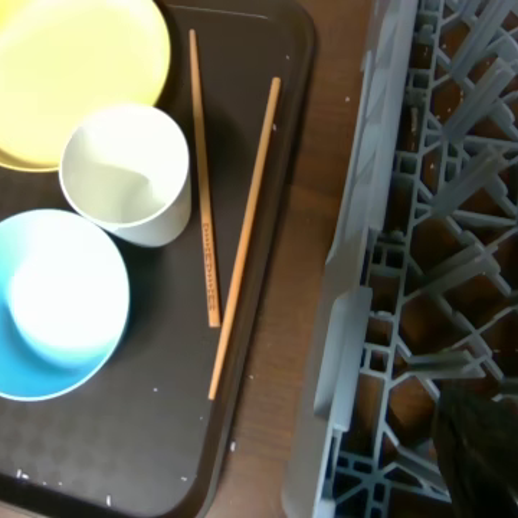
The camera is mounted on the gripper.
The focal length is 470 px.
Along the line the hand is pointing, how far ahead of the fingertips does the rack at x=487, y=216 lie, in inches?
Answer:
8.3 inches
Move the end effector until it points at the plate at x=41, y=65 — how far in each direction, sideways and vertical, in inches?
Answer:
left: 5.1 inches / up: 2.2 inches
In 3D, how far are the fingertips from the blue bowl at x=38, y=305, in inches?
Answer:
10.5 inches
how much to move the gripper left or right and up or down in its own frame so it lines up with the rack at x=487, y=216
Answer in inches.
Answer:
right: 7.4 inches / down: 1.1 inches
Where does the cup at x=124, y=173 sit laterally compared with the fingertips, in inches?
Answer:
left: 2.0 inches
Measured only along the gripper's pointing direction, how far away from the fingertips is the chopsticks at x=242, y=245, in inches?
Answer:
9.0 inches
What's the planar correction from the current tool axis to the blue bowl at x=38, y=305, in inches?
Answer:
left: 4.5 inches / down: 4.0 inches
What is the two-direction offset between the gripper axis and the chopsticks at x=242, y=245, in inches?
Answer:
right: 1.3 inches / down: 2.2 inches
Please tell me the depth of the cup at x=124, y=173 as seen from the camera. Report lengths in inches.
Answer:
13.1 inches
